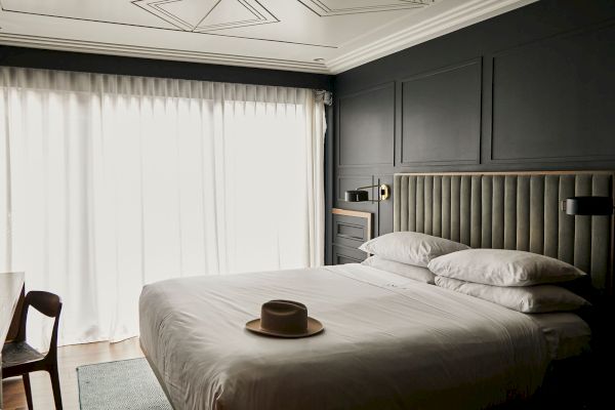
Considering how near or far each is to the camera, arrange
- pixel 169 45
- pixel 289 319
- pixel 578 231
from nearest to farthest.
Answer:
pixel 289 319
pixel 578 231
pixel 169 45

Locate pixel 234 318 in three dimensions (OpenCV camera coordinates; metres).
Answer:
(-0.34, 0.52, 2.41)

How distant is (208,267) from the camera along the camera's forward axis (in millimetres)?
4629

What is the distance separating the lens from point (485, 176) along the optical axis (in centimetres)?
319

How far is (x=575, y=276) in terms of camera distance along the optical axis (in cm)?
252

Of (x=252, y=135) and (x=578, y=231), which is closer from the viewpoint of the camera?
(x=578, y=231)

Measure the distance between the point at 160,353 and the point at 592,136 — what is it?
7.83 ft

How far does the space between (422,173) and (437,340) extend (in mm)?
1848

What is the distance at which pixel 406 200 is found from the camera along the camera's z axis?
3896 millimetres

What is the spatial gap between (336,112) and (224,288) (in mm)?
2479

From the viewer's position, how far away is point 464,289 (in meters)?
2.80

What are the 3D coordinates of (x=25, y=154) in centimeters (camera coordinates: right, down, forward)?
(-216, -39, 402)

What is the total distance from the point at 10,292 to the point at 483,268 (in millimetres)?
2399

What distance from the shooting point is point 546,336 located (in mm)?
2332

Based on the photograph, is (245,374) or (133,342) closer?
(245,374)

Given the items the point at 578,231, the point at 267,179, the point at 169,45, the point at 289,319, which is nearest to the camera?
the point at 289,319

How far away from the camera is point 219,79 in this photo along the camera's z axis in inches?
180

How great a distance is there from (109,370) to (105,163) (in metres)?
1.64

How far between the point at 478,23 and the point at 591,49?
84 centimetres

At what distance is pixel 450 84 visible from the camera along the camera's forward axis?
355cm

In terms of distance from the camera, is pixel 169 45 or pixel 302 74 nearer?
pixel 169 45

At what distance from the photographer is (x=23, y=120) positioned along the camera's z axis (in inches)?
157

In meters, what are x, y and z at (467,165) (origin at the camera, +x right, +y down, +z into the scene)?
(1.04, -0.26, 3.41)
